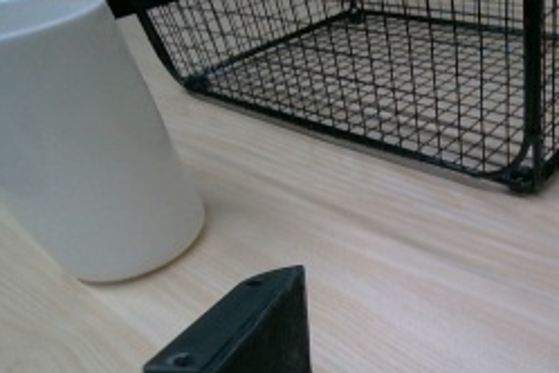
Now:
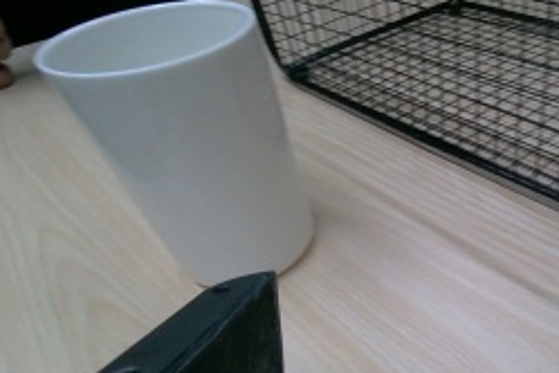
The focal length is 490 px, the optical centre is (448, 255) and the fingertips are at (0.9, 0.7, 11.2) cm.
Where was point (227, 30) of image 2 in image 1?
[68, 10]
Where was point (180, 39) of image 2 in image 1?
[18, 22]
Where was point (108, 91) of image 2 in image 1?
out of view
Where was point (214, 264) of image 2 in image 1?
[101, 261]
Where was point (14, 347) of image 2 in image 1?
out of view
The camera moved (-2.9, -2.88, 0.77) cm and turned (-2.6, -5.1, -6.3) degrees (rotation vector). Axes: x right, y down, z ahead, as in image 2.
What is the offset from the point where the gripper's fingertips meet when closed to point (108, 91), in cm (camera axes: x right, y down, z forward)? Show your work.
Same point in image 1: out of view, so can't triangulate
Depth by eye ≈ 15.0 cm
Right of the camera = (x - centre x) × depth / focal length = (108 - 448) × 15.0 / 490 = -10.4 cm
Down from the camera = (y - centre y) × depth / focal length = (91 - 255) × 15.0 / 490 = -5.0 cm
From the fingertips = (right, down, depth) - fingertips = (-10.4, -5.0, 15.0) - (0.9, 0.7, 11.2) = (-11.3, -5.7, 3.8) cm
Between the fingers? no
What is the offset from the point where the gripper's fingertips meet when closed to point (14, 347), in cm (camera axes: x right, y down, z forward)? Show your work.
Same point in image 1: out of view, so can't triangulate
Depth by eye ≈ 20.7 cm
Right of the camera ≈ -18.5 cm
Down from the camera ≈ 3.9 cm
From the fingertips = (right, down, depth) - fingertips = (-18.5, 3.9, 20.7) - (0.9, 0.7, 11.2) = (-19.4, 3.2, 9.5) cm
Between the fingers? no
